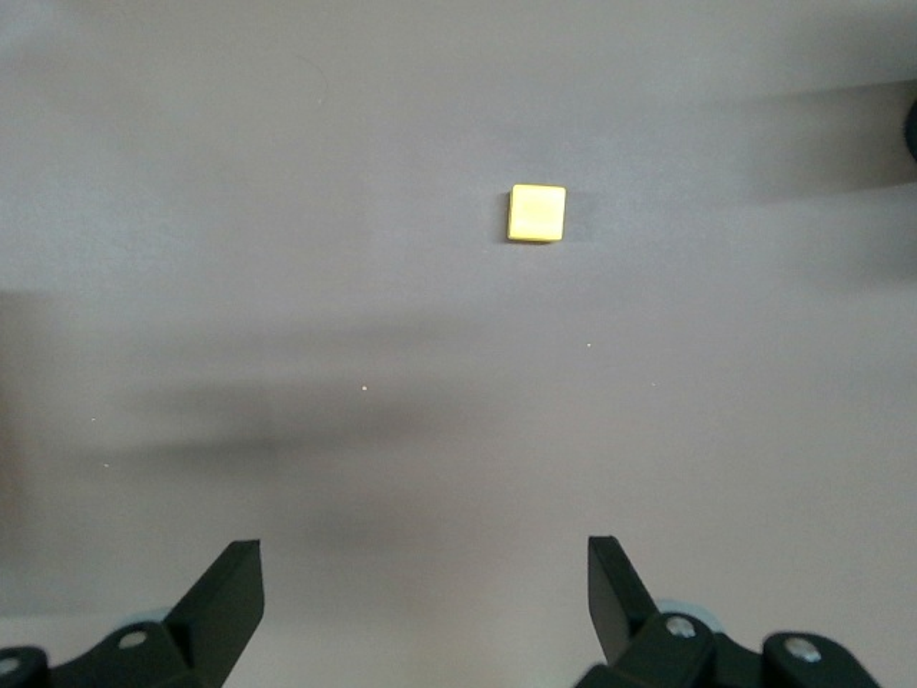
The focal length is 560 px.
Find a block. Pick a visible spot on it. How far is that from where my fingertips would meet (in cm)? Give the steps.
Where the fingertips would meet: pixel (425, 548), depth ≈ 16.4 cm
Block: pixel (538, 214), depth ≈ 53.0 cm
Ahead = object depth − fingertip depth = 53.0 − 16.4 = 36.6 cm
Right of the fingertips ≈ 8.3 cm
Down from the fingertips ≈ -18.6 cm
Distance = √(ahead² + right² + down²) = √(36.6² + 8.3² + (-18.6)²) = 41.9 cm
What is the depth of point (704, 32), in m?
0.538
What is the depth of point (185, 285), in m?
0.596
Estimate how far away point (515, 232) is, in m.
0.535
